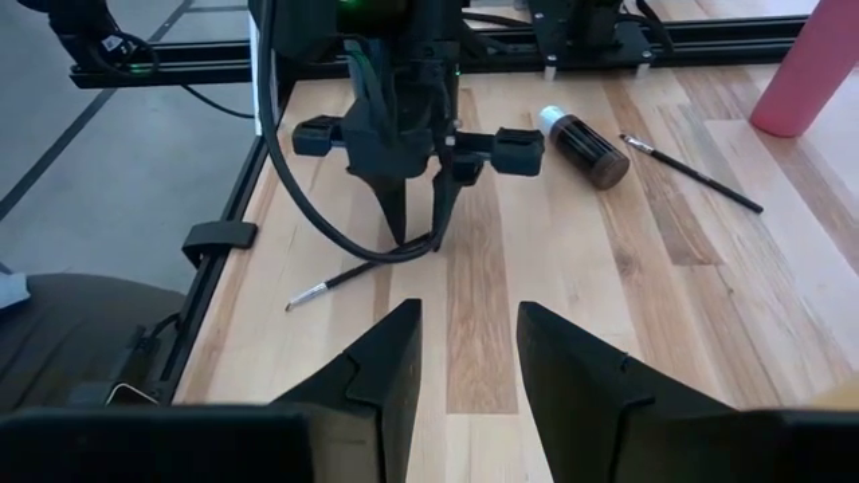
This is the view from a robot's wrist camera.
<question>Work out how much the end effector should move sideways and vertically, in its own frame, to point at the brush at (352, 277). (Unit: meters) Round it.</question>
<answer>0.07 meters left, 0.09 meters down.</answer>
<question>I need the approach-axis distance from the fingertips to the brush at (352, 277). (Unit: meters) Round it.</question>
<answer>0.22 meters.</answer>
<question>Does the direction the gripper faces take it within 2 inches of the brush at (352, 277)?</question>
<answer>No.</answer>
